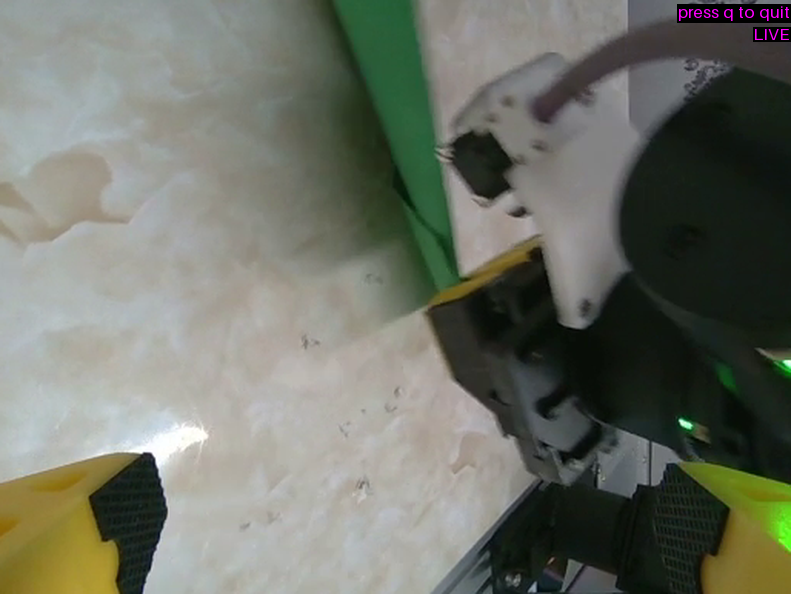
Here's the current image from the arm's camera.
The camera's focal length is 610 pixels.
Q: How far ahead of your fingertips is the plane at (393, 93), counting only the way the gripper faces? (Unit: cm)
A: 19.7 centimetres
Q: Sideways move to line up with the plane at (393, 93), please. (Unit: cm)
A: Left 0.8 centimetres
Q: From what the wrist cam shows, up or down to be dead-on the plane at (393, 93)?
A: Up
